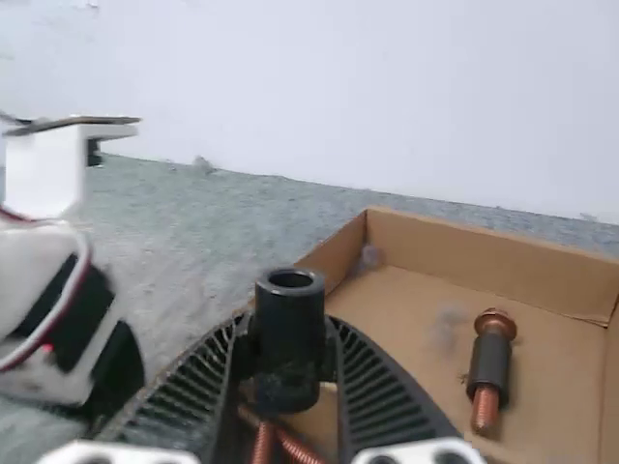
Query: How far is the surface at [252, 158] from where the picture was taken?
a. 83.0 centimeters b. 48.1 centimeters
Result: b
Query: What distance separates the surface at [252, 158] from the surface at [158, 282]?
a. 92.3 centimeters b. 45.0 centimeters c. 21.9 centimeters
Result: c
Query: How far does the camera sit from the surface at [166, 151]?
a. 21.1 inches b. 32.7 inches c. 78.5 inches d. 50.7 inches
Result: a
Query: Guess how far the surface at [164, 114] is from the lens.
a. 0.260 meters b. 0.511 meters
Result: b
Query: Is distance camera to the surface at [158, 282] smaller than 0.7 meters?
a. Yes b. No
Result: a
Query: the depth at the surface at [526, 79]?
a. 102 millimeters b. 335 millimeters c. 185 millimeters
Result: b
